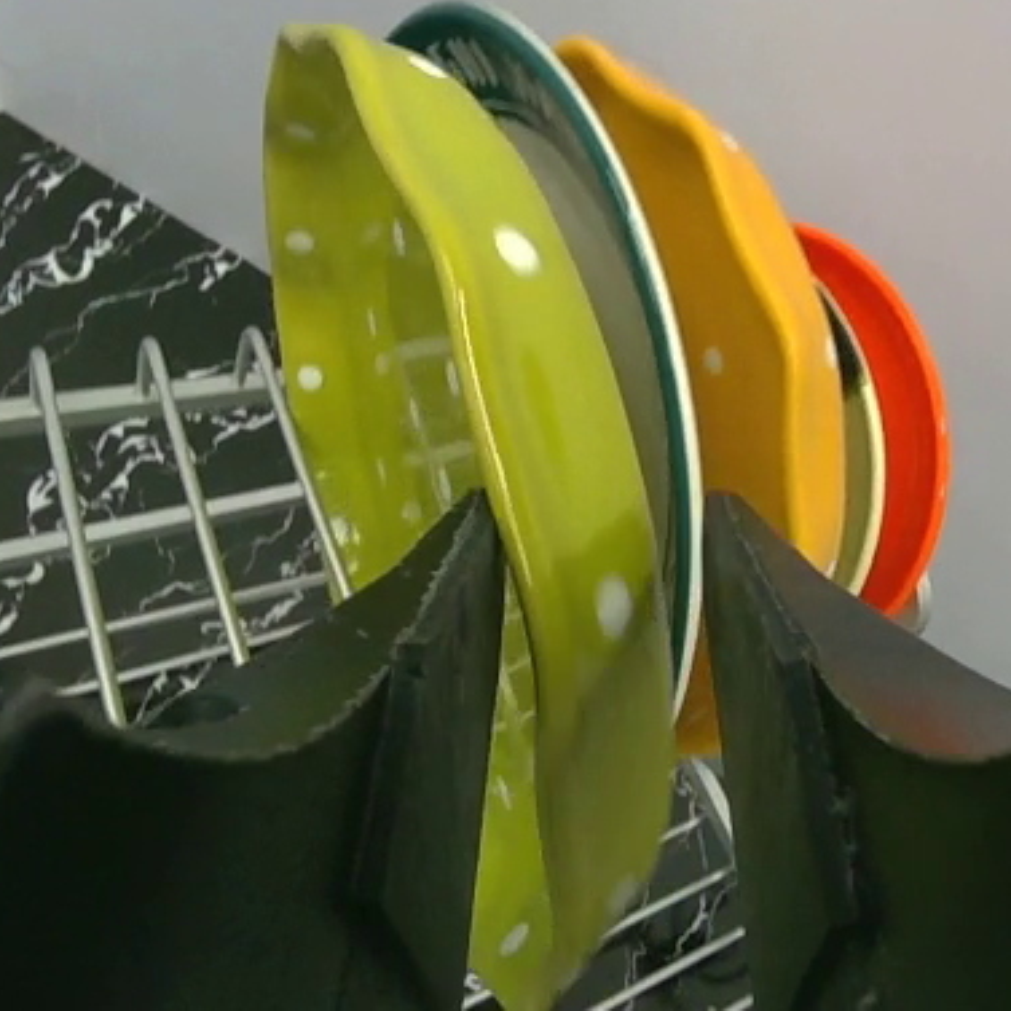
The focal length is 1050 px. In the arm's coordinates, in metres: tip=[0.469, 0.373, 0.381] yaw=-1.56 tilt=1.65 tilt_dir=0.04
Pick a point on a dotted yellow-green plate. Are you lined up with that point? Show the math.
Dotted yellow-green plate: at (470, 325)
Spot straight below the gripper: (601, 515)
Offset right in the image ~ -0.025 m
Offset up in the image ~ 0.008 m
Image right, in the arm's axes = (cos(yaw), sin(yaw)) = (cos(-1.56), sin(-1.56)) = (0.011, -1.000)
Image up, in the arm's axes = (-sin(yaw), cos(yaw)) = (1.000, 0.011)
Move = offset right * image right + offset up * image up = -0.025 * (0.011, -1.000) + 0.008 * (1.000, 0.011) = (0.008, 0.025) m
Target = tip + move = (0.469, 0.373) + (0.008, 0.025) = (0.477, 0.398) m
Distance to move = sqrt(0.008**2 + 0.025**2) = 0.026 m
Lined up (within 0.02 m)? 0.026 >= 0.02, so no
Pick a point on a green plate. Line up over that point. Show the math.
Green plate: at (481, 44)
Spot straight below the gripper: (601, 515)
Offset right in the image ~ -0.028 m
Offset up in the image ~ 0.121 m
Image right, in the arm's axes = (cos(yaw), sin(yaw)) = (cos(-1.56), sin(-1.56)) = (0.011, -1.000)
Image up, in the arm's axes = (-sin(yaw), cos(yaw)) = (1.000, 0.011)
Move = offset right * image right + offset up * image up = -0.028 * (0.011, -1.000) + 0.121 * (1.000, 0.011) = (0.121, 0.029) m
Target = tip + move = (0.469, 0.373) + (0.121, 0.029) = (0.590, 0.402) m
Distance to move = sqrt(0.121**2 + 0.029**2) = 0.124 m
Already lined up (within 0.02 m)? 0.124 >= 0.02, so no
